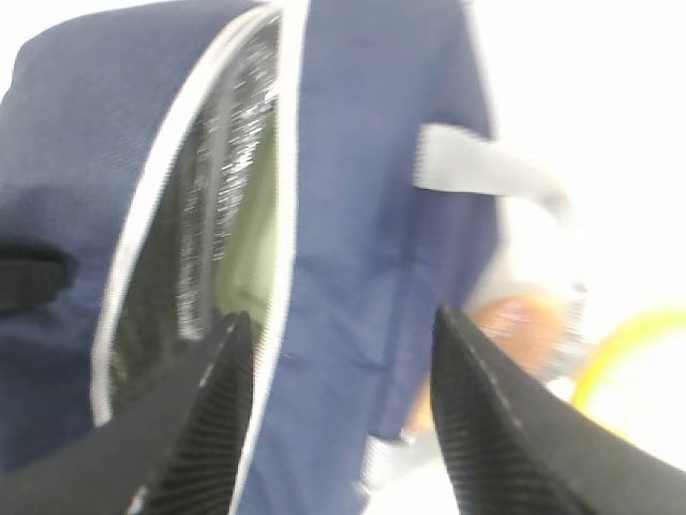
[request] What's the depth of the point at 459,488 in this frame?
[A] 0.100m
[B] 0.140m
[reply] [A] 0.100m
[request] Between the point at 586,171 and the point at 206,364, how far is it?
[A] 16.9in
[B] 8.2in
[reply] [B] 8.2in
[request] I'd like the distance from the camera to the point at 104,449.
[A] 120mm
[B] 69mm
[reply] [B] 69mm
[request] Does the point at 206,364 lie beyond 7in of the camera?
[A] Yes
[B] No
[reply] [B] No
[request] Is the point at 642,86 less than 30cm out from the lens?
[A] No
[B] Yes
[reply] [B] Yes
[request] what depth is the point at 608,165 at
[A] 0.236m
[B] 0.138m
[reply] [A] 0.236m
